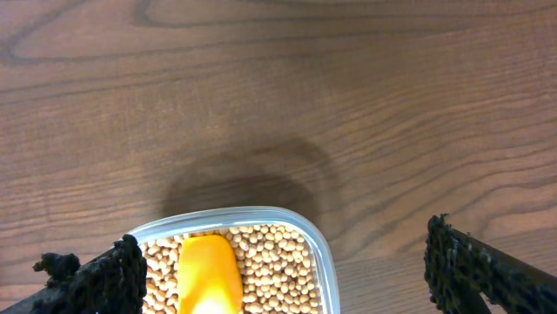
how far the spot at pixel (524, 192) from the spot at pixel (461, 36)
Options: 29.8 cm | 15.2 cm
15.2 cm
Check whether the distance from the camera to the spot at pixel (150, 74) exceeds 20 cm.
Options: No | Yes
Yes
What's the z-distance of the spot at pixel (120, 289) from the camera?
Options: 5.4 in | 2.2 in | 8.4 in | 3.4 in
3.4 in
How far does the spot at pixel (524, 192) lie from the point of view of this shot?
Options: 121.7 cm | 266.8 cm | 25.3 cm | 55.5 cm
25.3 cm
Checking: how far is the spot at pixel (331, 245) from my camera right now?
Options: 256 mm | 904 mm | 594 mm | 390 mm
256 mm
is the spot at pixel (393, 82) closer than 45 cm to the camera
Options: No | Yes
Yes
